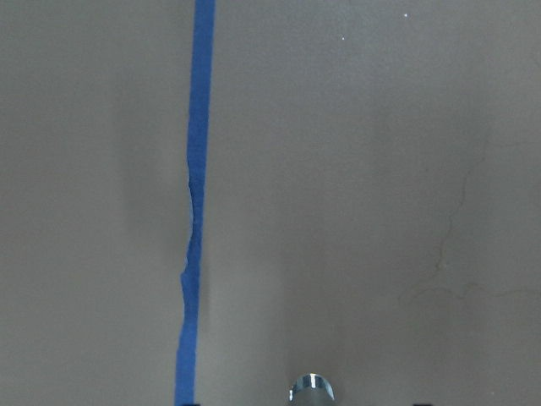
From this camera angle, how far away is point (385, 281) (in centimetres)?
19.1

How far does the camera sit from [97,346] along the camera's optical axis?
7.92 inches

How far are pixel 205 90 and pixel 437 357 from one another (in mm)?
173

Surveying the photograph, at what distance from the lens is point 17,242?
7.95 inches

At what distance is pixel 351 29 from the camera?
0.187m

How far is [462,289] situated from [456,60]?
109 millimetres

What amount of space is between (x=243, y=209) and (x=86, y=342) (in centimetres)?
10.7

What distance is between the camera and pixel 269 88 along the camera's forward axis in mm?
191

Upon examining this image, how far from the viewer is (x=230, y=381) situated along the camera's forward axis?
0.647 ft

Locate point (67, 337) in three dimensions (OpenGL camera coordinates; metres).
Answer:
(-0.104, -0.069, -0.202)

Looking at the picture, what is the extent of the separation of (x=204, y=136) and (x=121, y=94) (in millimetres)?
47

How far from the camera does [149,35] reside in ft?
0.634

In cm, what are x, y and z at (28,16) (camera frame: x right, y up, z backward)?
(-12.2, 9.4, -19.7)

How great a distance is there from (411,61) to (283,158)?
0.076 metres

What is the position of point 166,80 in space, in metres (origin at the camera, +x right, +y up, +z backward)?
(-0.051, 0.060, -0.194)

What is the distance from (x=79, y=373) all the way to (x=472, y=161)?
0.223 metres

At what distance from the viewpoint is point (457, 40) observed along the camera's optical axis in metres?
0.183

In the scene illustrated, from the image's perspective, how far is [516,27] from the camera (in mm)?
181
